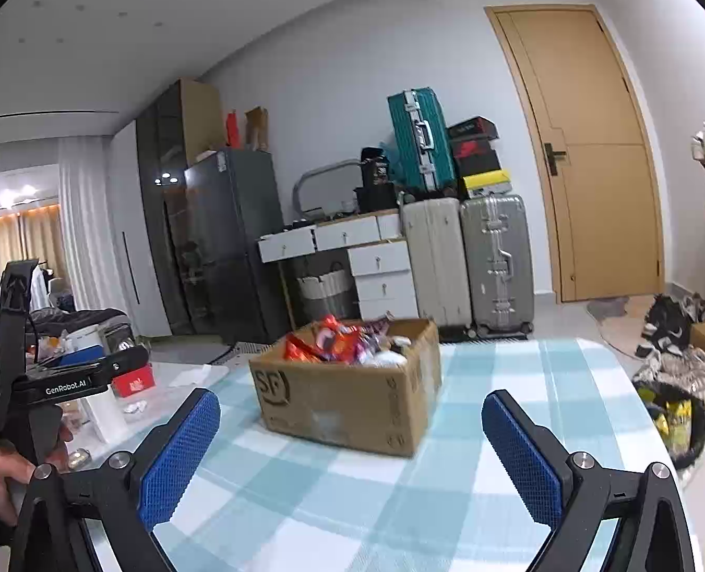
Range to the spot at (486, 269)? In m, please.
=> 1.7 m
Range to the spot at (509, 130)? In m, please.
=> 1.9 m
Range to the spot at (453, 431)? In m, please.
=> 0.3 m
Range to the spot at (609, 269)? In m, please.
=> 1.9 m
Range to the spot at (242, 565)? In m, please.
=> 0.2 m
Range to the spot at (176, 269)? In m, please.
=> 2.9 m
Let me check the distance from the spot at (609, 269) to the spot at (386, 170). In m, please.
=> 1.8 m
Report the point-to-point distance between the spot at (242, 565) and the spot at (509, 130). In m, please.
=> 2.5 m
